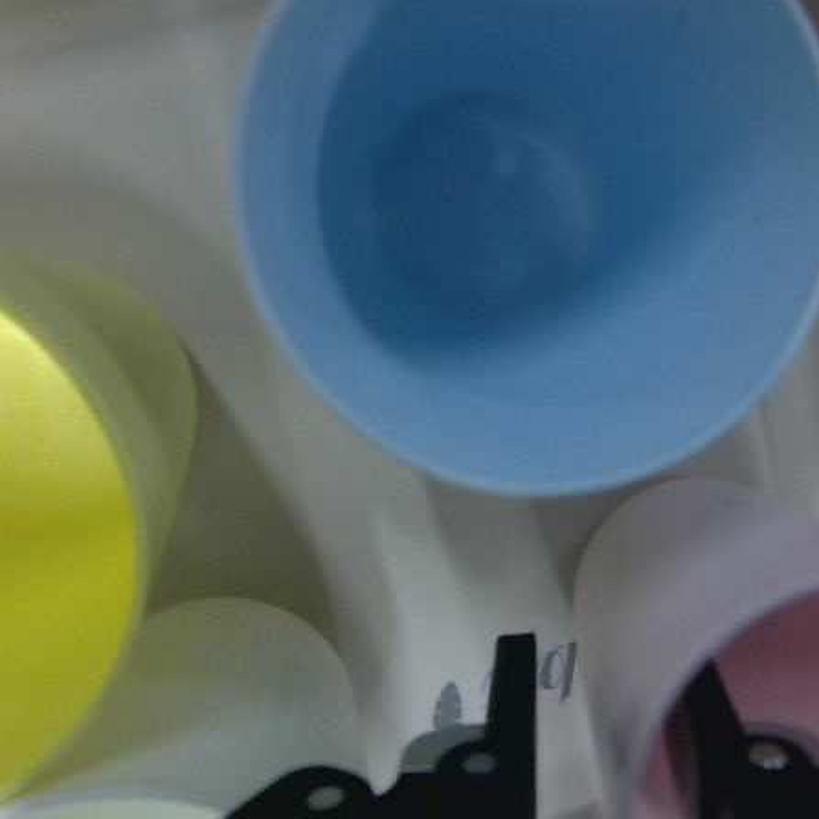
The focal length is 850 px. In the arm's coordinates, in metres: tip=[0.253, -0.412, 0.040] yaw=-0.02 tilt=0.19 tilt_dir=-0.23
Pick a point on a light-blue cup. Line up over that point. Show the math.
Light-blue cup: pixel (538, 186)
Going straight down, the gripper lands at: (600, 687)
Gap right in the picture: about -0.002 m
Gap up in the picture: about 0.095 m
Picture right, in the arm's axes = (cos(yaw), sin(yaw)) = (cos(-0.02), sin(-0.02)) = (1.000, -0.020)
Picture up, in the arm's axes = (-sin(yaw), cos(yaw)) = (0.020, 1.000)
Move = gap right * picture right + gap up * picture up = -0.002 * (1.000, -0.020) + 0.095 * (0.020, 1.000) = (0.000, 0.095) m
Goal = tip + move = (0.253, -0.412) + (0.000, 0.095) = (0.253, -0.317) m
Distance to move = sqrt(0.000^2 + 0.095^2) = 0.095 m
Lined up before the move (within 0.02 m)? 0.095 >= 0.02, so no
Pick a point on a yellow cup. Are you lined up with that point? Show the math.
Yellow cup: pixel (61, 505)
Going straight down, the gripper lands at: (600, 687)
Gap right in the picture: about -0.103 m
Gap up in the picture: about 0.033 m
Picture right, in the arm's axes = (cos(yaw), sin(yaw)) = (cos(-0.02), sin(-0.02)) = (1.000, -0.020)
Picture up, in the arm's axes = (-sin(yaw), cos(yaw)) = (0.020, 1.000)
Move = gap right * picture right + gap up * picture up = -0.103 * (1.000, -0.020) + 0.033 * (0.020, 1.000) = (-0.102, 0.035) m
Goal = tip + move = (0.253, -0.412) + (-0.102, 0.035) = (0.151, -0.377) m
Distance to move = sqrt((-0.102)^2 + 0.035^2) = 0.108 m
Lined up (within 0.02 m)? 0.108 >= 0.02, so no
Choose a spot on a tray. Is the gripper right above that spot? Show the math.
Tray: pixel (94, 65)
Going straight down, the gripper lands at: (600, 687)
Gap right in the picture: about -0.088 m
Gap up in the picture: about 0.120 m
Picture right, in the arm's axes = (cos(yaw), sin(yaw)) = (cos(-0.02), sin(-0.02)) = (1.000, -0.020)
Picture up, in the arm's axes = (-sin(yaw), cos(yaw)) = (0.020, 1.000)
Move = gap right * picture right + gap up * picture up = -0.088 * (1.000, -0.020) + 0.120 * (0.020, 1.000) = (-0.086, 0.122) m
Goal = tip + move = (0.253, -0.412) + (-0.086, 0.122) = (0.167, -0.290) m
Distance to move = sqrt((-0.086)^2 + 0.122^2) = 0.149 m
Lined up (within 0.02 m)? 0.149 >= 0.02, so no
